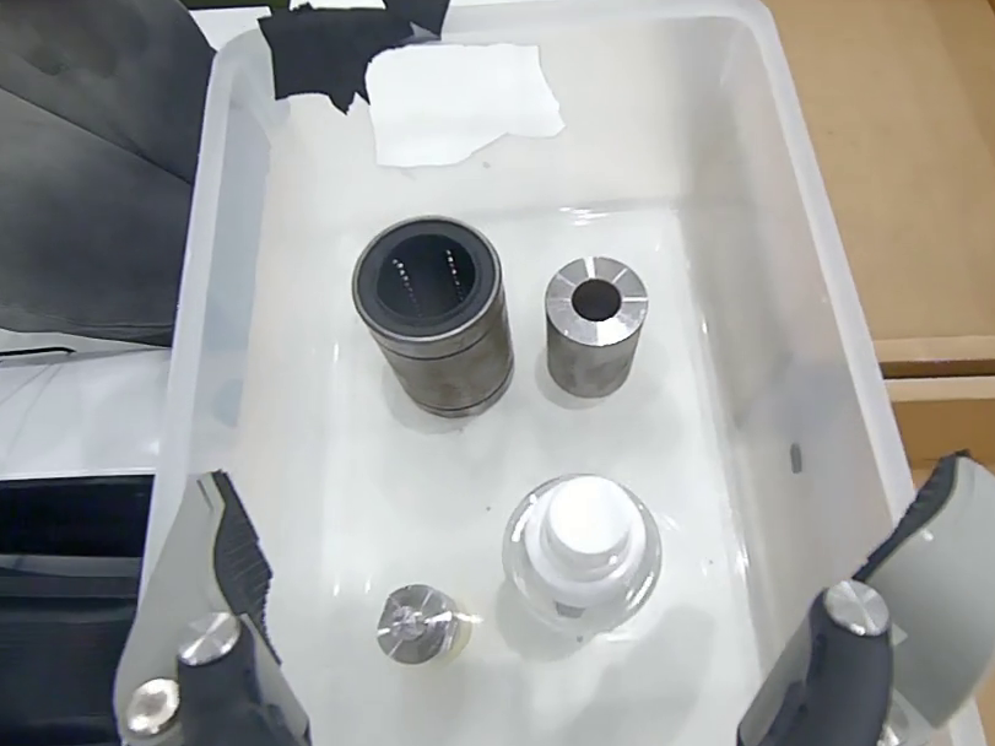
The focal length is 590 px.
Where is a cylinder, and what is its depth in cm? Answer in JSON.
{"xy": [428, 281], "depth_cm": 22.9}
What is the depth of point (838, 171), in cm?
29.4
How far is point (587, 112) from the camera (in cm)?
23.9
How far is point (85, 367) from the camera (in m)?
0.530
